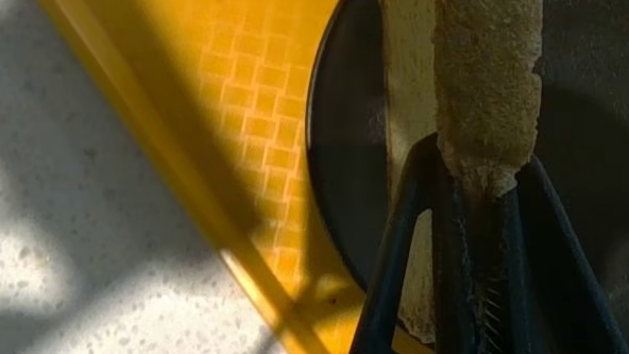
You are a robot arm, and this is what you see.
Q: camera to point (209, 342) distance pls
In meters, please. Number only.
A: 0.277
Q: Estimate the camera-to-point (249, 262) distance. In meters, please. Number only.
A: 0.264
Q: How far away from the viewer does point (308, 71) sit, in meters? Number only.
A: 0.265
